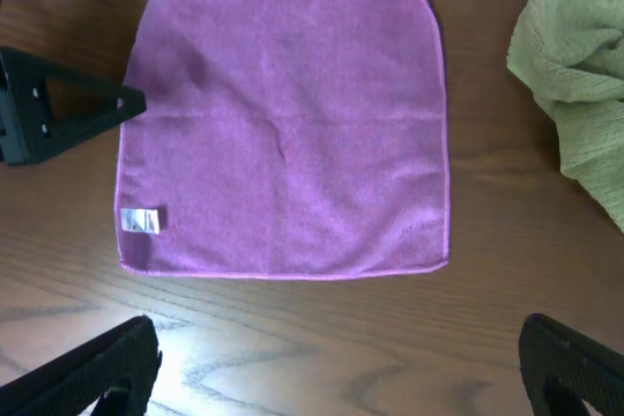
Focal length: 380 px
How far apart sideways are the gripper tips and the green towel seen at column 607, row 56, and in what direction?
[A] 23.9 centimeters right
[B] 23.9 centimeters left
A
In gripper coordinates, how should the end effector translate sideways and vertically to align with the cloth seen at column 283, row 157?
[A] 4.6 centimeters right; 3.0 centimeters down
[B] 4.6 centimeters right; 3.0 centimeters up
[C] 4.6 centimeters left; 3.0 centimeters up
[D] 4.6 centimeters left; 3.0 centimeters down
D
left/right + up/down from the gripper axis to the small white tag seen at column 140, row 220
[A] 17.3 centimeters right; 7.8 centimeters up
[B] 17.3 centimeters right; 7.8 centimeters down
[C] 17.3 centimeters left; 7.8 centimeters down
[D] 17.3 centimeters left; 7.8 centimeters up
C
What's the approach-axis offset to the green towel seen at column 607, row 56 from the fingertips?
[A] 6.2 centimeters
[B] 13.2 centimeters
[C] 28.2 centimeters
C
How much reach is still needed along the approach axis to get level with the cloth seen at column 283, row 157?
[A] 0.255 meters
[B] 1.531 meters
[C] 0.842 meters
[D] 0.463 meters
A
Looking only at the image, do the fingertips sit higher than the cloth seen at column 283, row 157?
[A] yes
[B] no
B
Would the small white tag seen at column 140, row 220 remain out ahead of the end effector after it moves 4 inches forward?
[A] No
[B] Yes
B
